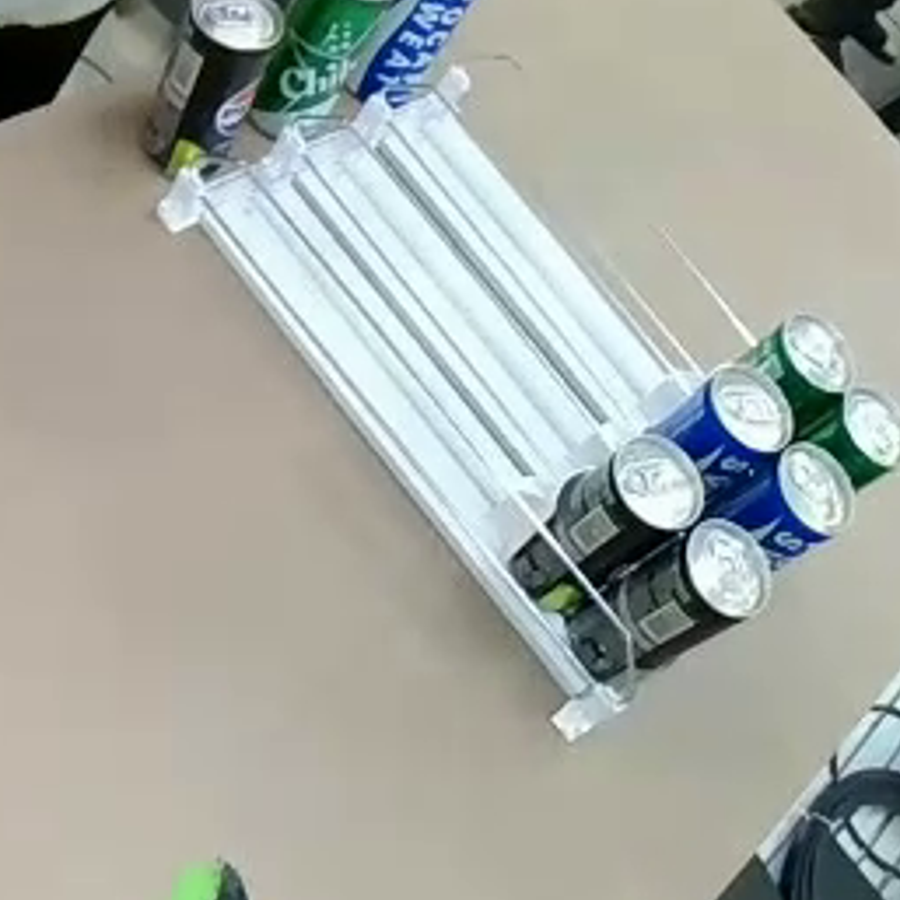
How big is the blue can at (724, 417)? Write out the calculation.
Actual size ≈ 5.5 cm
Edge pixels: (701, 388), (766, 470)
Apparent size = √((766 − 701)² + (470 − 388)²) = 105 px
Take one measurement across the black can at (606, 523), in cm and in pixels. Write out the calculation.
Actual size ≈ 5.0 cm
Edge pixels: (575, 482), (634, 560)
Apparent size = √((634 − 575)² + (560 − 482)²) = 98 px
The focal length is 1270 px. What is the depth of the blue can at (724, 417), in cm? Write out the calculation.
Depth = focal length × actual size / apparent size = 1270 × 5.5 / 105 = 66.5 cm
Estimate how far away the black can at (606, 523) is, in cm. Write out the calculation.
Depth = focal length × actual size / apparent size = 1270 × 5.0 / 98 = 64.8 cm
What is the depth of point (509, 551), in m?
0.704
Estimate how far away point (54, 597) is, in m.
0.576
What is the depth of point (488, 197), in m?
0.809
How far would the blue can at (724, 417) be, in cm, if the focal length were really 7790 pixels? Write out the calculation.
Depth = focal length × actual size / apparent size = 7790 × 5.5 / 105 = 408.0 cm
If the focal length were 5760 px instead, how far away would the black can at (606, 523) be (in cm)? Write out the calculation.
Depth = focal length × actual size / apparent size = 5760 × 5.0 / 98 = 293.9 cm
